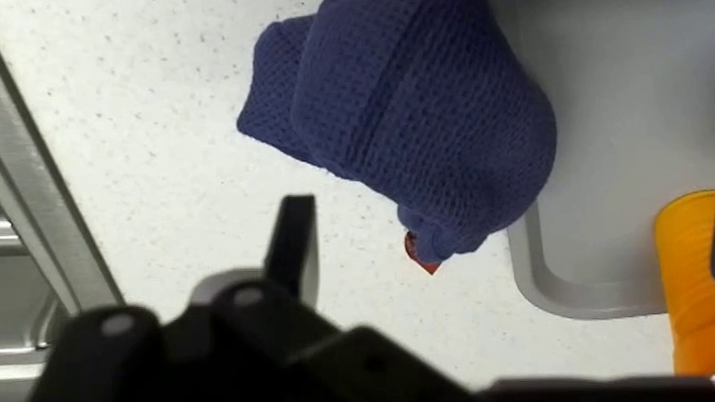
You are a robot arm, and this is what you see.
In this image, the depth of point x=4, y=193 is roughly 18.0 inches.
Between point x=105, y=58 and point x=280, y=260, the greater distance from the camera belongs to point x=105, y=58.
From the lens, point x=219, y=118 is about 16.0 inches away.
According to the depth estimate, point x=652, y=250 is 18.5 inches from the camera.
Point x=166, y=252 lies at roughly 19.4 inches from the camera.
